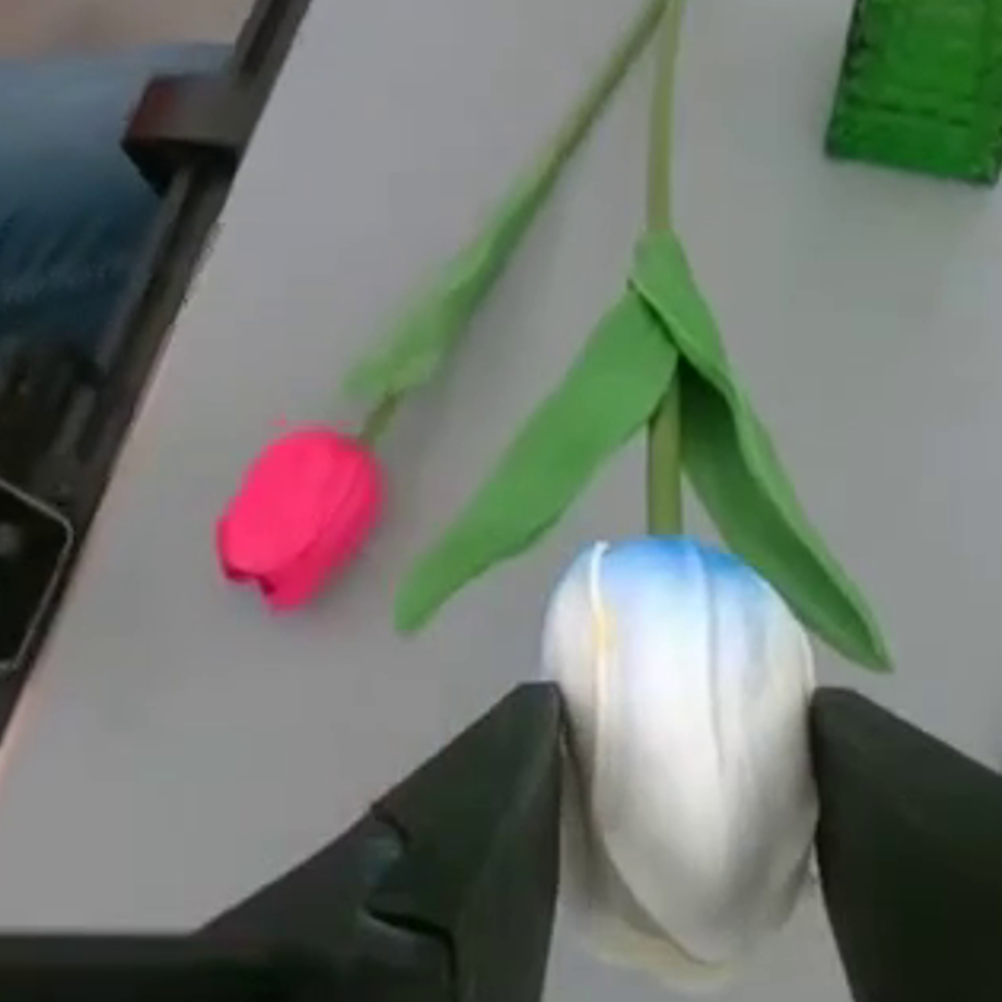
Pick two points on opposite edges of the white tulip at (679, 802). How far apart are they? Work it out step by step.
Actual size ~ 4.7 cm
Endpoints: (679, 539), (679, 987)
Size in the image = 987 - 539 = 448 px
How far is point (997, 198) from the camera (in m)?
0.296
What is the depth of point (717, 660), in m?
0.102
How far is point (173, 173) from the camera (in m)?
0.331
